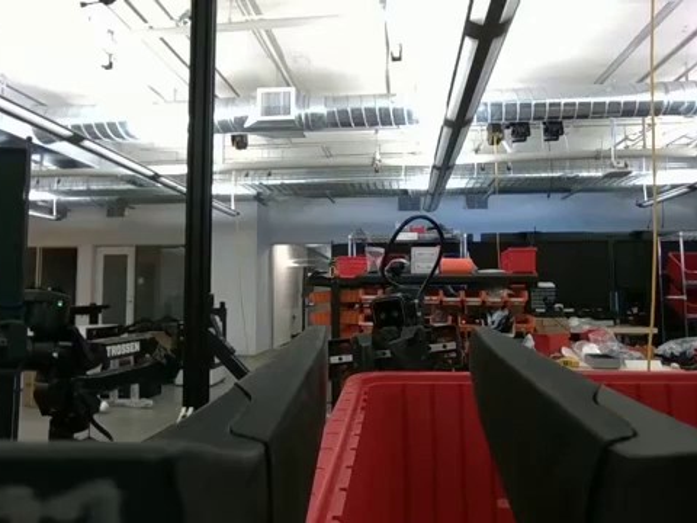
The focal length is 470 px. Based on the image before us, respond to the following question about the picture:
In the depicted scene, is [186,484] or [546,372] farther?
[546,372]

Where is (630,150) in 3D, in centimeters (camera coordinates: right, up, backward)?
(277.4, 109.2, -455.6)

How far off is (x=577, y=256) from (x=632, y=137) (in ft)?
4.064

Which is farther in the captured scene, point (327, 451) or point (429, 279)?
point (429, 279)

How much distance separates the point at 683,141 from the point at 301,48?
3.772 meters

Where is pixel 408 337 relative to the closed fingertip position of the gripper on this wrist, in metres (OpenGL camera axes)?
(0.065, -0.078, -0.490)

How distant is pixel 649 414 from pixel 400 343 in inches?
20.85

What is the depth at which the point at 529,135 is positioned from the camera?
4.568 meters

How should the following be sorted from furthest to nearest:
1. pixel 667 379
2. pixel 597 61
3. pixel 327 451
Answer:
1. pixel 597 61
2. pixel 667 379
3. pixel 327 451

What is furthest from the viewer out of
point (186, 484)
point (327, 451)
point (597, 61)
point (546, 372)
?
point (597, 61)

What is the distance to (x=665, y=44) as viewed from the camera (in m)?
3.318

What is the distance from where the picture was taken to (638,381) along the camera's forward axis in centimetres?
50.0

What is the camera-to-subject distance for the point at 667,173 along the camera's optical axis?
477.2cm

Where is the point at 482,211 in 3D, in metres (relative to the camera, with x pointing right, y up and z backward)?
(1.524, 0.569, -5.319)

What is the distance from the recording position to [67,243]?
5.318 metres

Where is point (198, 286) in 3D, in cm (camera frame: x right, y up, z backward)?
(-25.0, -4.2, -78.0)

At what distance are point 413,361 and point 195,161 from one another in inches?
19.32

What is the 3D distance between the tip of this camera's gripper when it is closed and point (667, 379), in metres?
0.522

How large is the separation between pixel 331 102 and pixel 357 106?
0.207 metres

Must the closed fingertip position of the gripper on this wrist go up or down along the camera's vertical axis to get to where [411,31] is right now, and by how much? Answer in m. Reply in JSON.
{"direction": "up", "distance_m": 1.549}

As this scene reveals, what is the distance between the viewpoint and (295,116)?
12.018 feet

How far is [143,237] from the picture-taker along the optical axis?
5318 millimetres

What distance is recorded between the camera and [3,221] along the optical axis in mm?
1773

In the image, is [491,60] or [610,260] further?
[610,260]

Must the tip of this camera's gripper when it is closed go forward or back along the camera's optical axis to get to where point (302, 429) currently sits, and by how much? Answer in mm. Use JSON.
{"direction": "back", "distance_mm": 33}

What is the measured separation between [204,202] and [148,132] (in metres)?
3.487

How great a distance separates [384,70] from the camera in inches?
142.82
